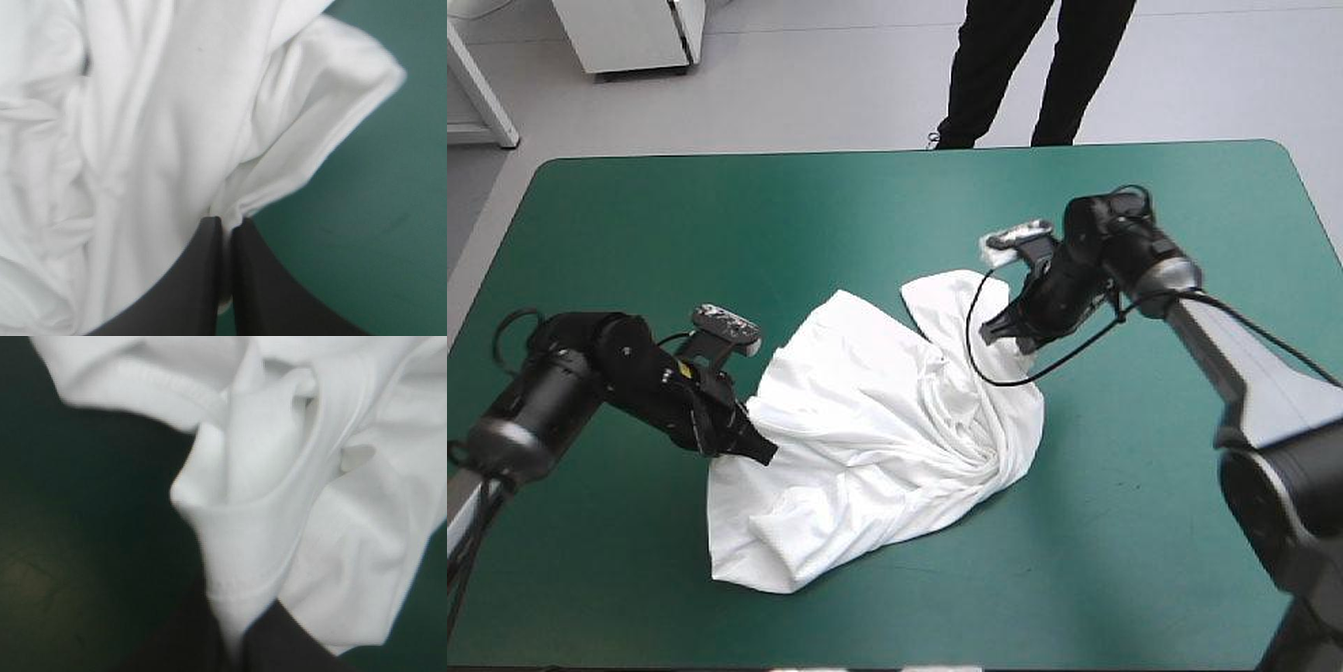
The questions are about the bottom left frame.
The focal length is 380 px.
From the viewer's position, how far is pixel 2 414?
19.6 cm

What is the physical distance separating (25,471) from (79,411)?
0.139 feet

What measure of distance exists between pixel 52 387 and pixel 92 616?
12.7cm

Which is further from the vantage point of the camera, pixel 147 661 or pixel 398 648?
pixel 398 648

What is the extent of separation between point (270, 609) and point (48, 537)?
162 mm

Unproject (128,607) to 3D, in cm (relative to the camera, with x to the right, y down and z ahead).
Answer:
(-5.5, 5.9, 22.5)

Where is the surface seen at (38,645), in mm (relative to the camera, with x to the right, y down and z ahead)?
(-103, 79, 222)

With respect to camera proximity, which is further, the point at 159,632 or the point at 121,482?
the point at 121,482

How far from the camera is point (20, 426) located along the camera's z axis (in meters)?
0.20

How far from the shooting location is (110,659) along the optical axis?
23.1cm

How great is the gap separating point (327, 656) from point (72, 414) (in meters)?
0.18

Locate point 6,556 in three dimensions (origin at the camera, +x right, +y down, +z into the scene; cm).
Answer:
(-11.6, 2.8, 21.0)

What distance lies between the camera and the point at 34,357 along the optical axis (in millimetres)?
193

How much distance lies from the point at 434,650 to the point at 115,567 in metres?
0.22

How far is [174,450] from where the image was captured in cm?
21.1

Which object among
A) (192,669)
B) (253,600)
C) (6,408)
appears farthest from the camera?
(6,408)

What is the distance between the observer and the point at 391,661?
262mm

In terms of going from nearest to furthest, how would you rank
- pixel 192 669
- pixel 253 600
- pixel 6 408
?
pixel 192 669
pixel 253 600
pixel 6 408

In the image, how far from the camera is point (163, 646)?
0.07 m

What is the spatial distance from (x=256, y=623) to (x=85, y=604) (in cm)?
16.6

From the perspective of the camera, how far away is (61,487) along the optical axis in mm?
207

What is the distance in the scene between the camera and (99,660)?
0.754 feet

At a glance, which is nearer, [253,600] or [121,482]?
[253,600]
